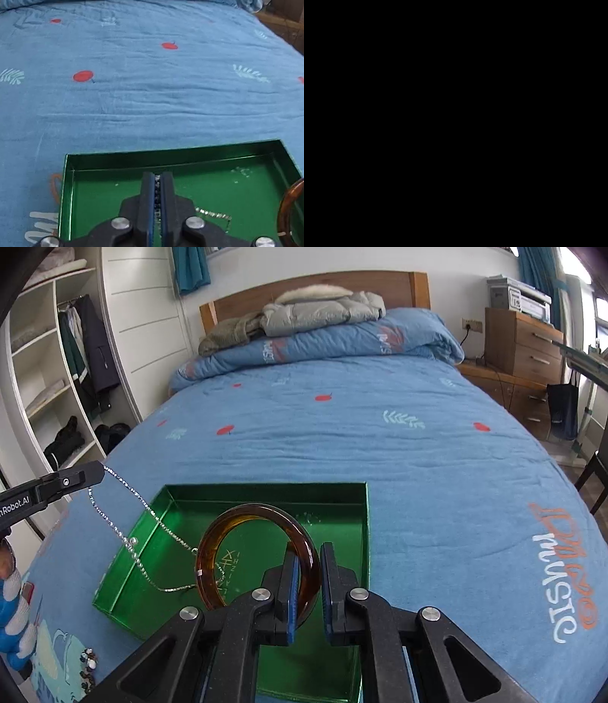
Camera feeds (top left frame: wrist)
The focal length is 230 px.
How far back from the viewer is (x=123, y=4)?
0.873m

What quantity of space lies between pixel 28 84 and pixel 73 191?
0.281 m

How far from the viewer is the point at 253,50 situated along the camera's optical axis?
0.623 metres

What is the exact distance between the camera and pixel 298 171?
10.13 inches

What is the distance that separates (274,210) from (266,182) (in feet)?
0.147

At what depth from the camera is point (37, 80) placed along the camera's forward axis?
430 millimetres

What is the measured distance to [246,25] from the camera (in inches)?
32.49

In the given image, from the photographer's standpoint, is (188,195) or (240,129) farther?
(240,129)

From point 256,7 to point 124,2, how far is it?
29.24 inches

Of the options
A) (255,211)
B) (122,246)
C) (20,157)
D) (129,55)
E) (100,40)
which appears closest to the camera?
(122,246)

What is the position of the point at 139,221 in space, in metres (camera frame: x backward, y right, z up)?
(-0.080, -0.005, -0.037)

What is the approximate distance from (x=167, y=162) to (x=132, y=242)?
0.724 feet

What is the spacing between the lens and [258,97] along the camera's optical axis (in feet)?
1.439

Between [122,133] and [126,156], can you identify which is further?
[122,133]

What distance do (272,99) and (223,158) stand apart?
23.3cm

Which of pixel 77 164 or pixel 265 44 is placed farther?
pixel 265 44

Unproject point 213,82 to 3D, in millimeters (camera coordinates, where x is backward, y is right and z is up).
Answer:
(-464, 129, 88)

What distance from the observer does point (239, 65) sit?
53.7cm

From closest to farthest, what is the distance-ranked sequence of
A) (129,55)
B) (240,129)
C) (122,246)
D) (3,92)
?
(122,246), (240,129), (3,92), (129,55)

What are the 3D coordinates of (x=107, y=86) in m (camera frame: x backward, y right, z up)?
(-0.425, -0.086, 0.070)

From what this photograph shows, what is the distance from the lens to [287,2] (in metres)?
1.309

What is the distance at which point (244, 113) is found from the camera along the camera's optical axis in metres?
0.397

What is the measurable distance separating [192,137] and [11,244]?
0.964 ft
